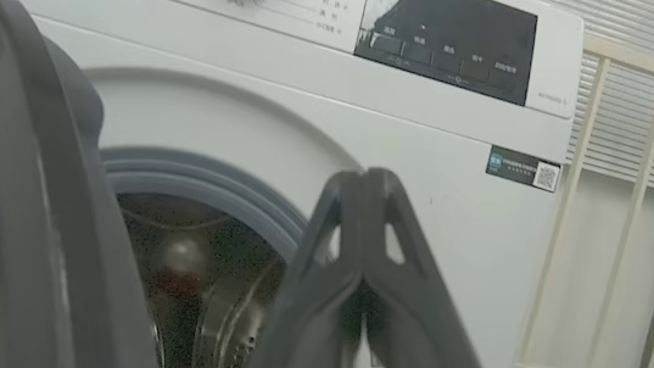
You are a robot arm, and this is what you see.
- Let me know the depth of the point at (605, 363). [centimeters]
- About 161.3 cm from the camera.
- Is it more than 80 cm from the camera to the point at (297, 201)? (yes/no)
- No.
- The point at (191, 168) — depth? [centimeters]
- I'd estimate 47.1 cm.
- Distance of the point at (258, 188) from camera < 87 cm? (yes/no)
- Yes.
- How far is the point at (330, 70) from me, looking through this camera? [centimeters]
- Maybe 46.1 cm.
